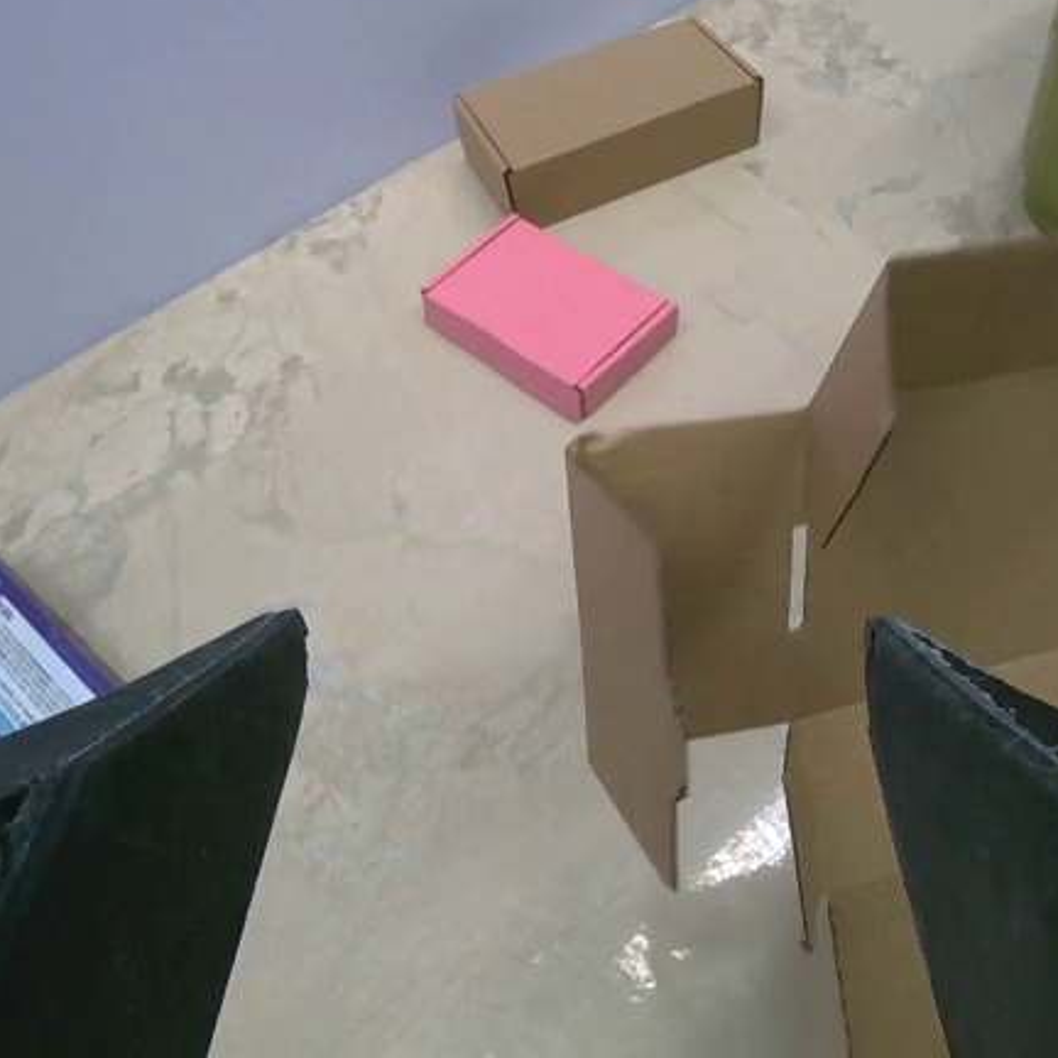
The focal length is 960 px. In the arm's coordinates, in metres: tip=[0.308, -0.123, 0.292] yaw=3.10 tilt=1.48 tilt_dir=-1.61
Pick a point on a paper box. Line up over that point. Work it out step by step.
Paper box: at (1049, 456)
Going straight down, the gripper lands at: (667, 961)
Offset right in the picture ≈ 0.109 m
Offset up in the picture ≈ 0.078 m
Picture right, in the arm's axes = (cos(yaw), sin(yaw)) = (cos(3.10), sin(3.10)) = (-0.999, 0.042)
Picture up, in the arm's axes = (-sin(yaw), cos(yaw)) = (-0.042, -0.999)
Move = offset right × picture right + offset up × picture up = 0.109 × (-0.999, 0.042) + 0.078 × (-0.042, -0.999) = (-0.112, -0.073) m
Target = tip + move = (0.308, -0.123) + (-0.112, -0.073) = (0.196, -0.196) m
Length of the move = √((-0.112)² + (-0.073)²) = 0.134 m
Lined up already (within 0.02 m)? 0.134 ≥ 0.02, so no
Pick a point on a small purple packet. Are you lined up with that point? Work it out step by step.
Small purple packet: at (15, 667)
Going straight down, the gripper lands at: (667, 961)
Offset right in the picture ≈ -0.279 m
Offset up in the picture ≈ 0.112 m
Picture right, in the arm's axes = (cos(yaw), sin(yaw)) = (cos(3.10), sin(3.10)) = (-0.999, 0.042)
Picture up, in the arm's axes = (-sin(yaw), cos(yaw)) = (-0.042, -0.999)
Move = offset right × picture right + offset up × picture up = -0.279 × (-0.999, 0.042) + 0.112 × (-0.042, -0.999) = (0.274, -0.124) m
Target = tip + move = (0.308, -0.123) + (0.274, -0.124) = (0.582, -0.247) m
Length of the move = √(0.274² + (-0.124)²) = 0.301 m
Lined up (within 0.02 m)? 0.301 ≥ 0.02, so no
